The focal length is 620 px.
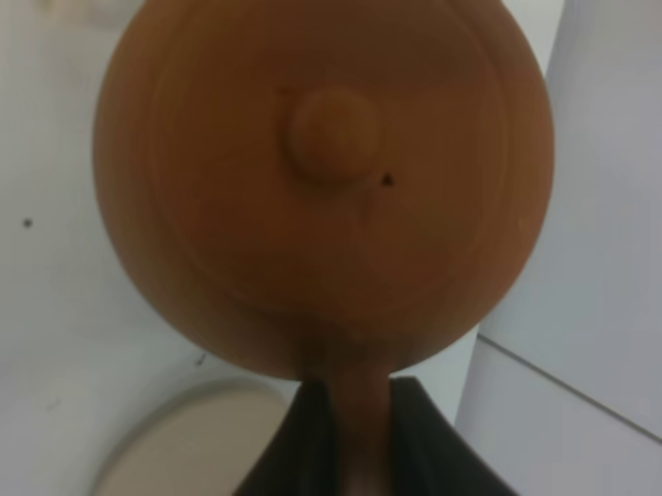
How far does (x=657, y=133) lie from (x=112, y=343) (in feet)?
1.024

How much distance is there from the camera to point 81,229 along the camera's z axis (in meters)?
0.212

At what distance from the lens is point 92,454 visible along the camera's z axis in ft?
0.808

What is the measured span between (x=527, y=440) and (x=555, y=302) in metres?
0.103

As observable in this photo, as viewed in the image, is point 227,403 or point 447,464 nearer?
point 447,464

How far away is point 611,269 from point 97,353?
0.302 meters

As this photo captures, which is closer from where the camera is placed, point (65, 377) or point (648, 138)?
point (65, 377)

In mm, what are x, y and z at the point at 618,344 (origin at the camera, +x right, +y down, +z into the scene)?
(178, 57, 388)

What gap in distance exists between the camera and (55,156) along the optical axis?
0.199m

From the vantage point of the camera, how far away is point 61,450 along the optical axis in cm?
23.6

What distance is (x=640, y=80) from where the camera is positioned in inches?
14.17

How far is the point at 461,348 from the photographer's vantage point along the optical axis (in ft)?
1.338

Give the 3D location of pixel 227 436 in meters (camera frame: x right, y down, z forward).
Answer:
(-0.047, 0.085, 0.290)

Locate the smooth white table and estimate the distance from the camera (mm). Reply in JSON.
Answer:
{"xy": [41, 310], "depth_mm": 213}

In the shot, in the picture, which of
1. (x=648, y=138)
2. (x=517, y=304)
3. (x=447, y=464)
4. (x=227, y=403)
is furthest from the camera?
(x=517, y=304)

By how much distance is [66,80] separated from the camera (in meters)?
0.193

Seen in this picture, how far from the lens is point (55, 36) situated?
18.7 cm

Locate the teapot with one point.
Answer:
(326, 175)

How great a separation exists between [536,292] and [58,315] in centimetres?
31.1
